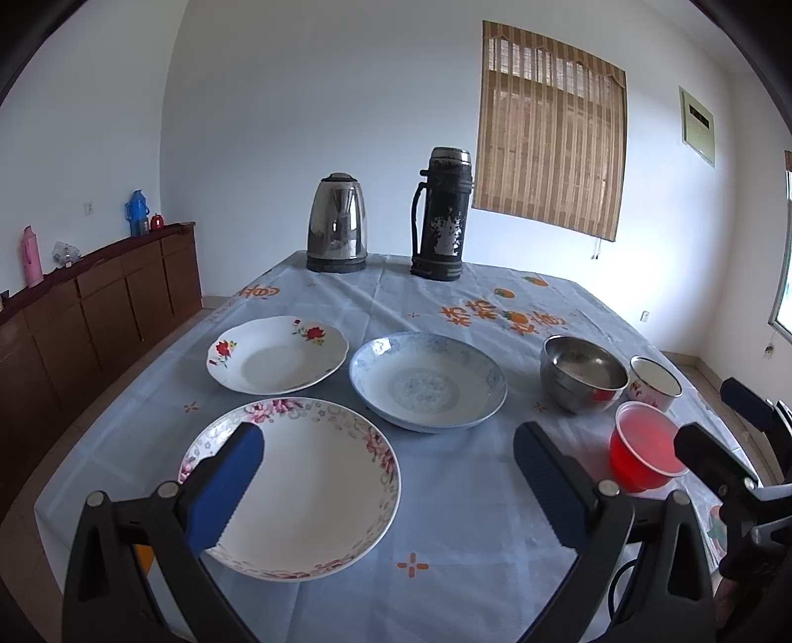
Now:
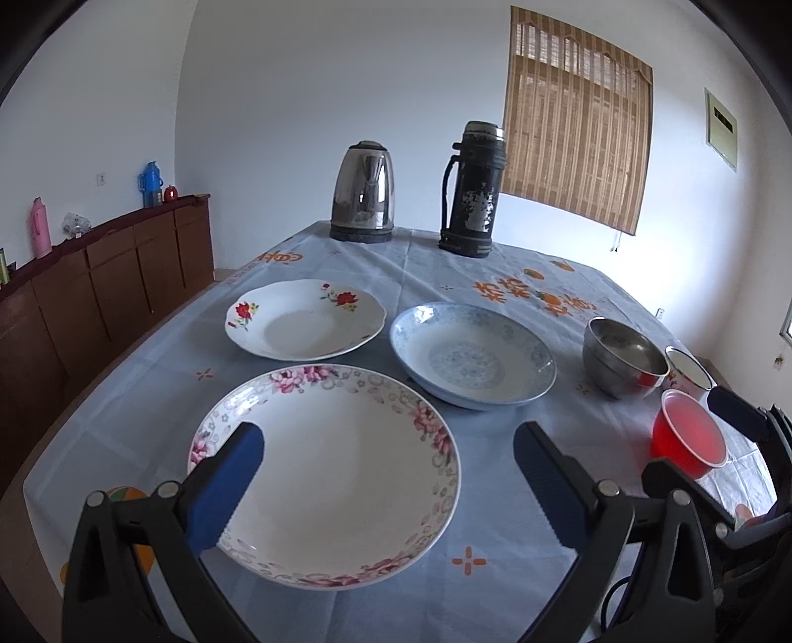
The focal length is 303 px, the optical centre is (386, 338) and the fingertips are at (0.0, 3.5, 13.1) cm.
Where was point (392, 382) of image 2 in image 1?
[348, 411]
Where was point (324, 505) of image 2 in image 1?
[288, 516]
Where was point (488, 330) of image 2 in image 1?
[447, 356]
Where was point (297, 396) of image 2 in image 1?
[268, 425]
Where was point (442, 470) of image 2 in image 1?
[386, 487]
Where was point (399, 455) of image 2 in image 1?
[353, 474]
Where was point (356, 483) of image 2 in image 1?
[315, 499]
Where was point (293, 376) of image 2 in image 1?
[264, 408]
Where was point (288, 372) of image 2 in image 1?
[259, 405]
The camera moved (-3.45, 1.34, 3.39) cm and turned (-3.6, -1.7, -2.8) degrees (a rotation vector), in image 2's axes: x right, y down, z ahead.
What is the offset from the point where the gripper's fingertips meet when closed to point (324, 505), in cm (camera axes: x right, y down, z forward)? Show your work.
In image 1: (288, 516)
Lens distortion: too large to triangulate
Depth by eye ≈ 16.6 cm
Right of the camera ≈ -3.9 cm
Down from the camera ≈ 10.5 cm
Offset = (right, down, depth) - fingertips = (-3.9, 10.5, 16.6) - (0.0, 3.5, 13.1) = (-3.9, 7.0, 3.5) cm
Would closing now pinch that exact spot? no
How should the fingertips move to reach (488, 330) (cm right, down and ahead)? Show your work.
In image 1: (447, 356)
Lens distortion: too large to triangulate
Depth by eye ≈ 35.7 cm
Right of the camera ≈ 12.5 cm
Down from the camera ≈ -1.0 cm
Offset = (right, down, depth) - fingertips = (12.5, -1.0, 35.7) - (0.0, 3.5, 13.1) = (12.5, -4.5, 22.6) cm
Would closing now pinch that exact spot? no
